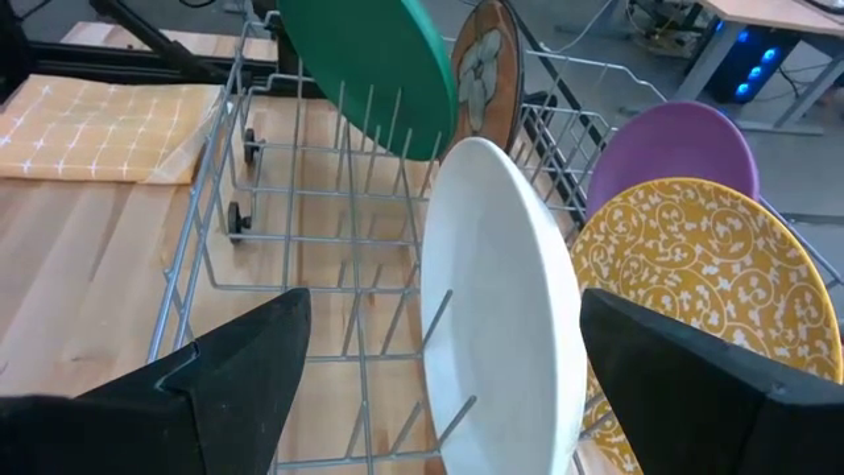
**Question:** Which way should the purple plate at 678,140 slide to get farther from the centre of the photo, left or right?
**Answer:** right

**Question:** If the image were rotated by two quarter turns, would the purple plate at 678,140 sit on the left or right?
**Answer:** left

